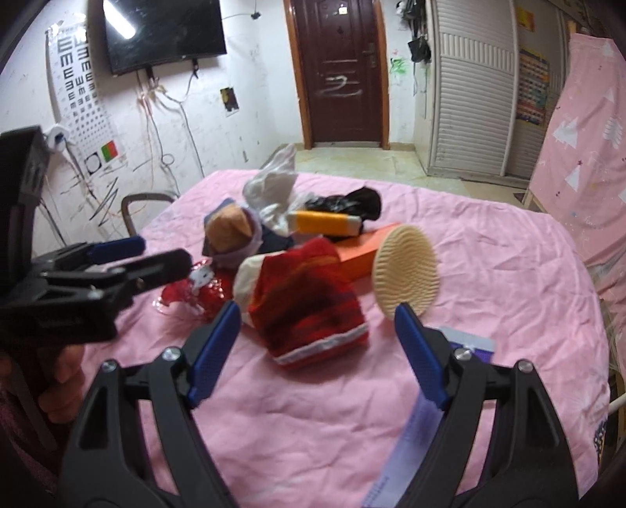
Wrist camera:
Q1. Tell me the distance between the camera and the orange box at column 360, row 250. A rough figure will do.
A1. 18 cm.

Q2. At which pixel can you see a round beige brush, and how far away, in cm?
A2. column 407, row 270, 16 cm

Q3. Checking: how far is the purple box from my camera right now? A rough figure will do.
A3. 9 cm.

